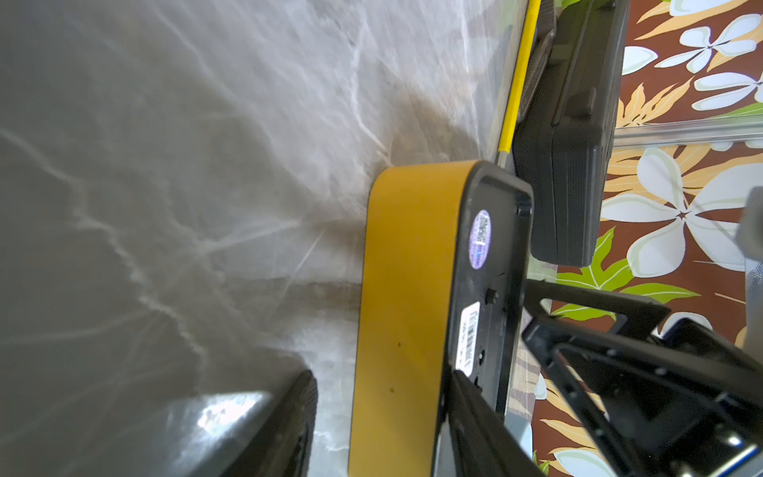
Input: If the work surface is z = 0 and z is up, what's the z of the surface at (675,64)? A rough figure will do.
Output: ~0.12 meters
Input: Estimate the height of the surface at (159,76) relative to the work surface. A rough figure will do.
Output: ~0.00 meters
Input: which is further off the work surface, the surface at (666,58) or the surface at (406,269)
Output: the surface at (666,58)
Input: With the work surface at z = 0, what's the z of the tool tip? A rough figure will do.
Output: ~0.02 meters
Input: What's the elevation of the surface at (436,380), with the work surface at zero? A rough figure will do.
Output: ~0.04 meters
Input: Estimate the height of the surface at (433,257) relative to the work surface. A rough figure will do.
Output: ~0.03 meters
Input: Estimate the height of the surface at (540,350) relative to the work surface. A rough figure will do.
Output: ~0.06 meters
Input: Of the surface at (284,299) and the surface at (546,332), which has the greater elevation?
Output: the surface at (546,332)
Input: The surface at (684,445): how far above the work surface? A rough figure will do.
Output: ~0.11 meters
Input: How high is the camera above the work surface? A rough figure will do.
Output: ~0.08 meters
